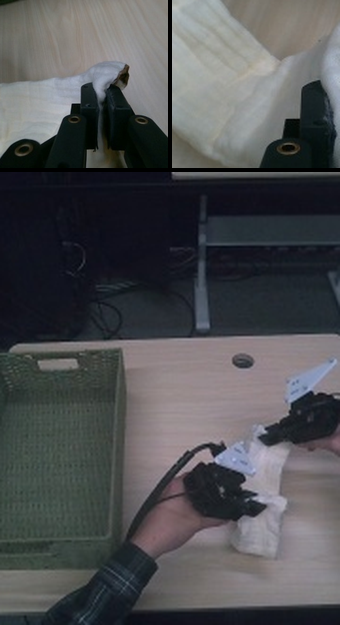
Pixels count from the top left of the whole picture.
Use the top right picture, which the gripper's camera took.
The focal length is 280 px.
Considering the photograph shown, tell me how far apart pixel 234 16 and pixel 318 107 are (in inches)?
6.45

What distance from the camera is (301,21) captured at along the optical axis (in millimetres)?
231

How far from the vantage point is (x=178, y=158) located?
18.2 centimetres

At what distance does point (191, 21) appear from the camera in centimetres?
14.0

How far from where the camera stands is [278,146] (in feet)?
0.239

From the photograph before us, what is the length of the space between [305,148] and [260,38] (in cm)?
16.1

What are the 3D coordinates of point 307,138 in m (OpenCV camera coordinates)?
(0.014, 0.016, 0.078)

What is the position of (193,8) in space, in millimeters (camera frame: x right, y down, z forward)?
(-29, -36, 143)

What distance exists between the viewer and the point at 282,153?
0.230 ft

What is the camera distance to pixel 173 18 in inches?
5.45

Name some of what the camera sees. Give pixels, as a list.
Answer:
- cloth (172,80)

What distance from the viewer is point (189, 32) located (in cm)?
13.9

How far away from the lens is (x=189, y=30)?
139 mm
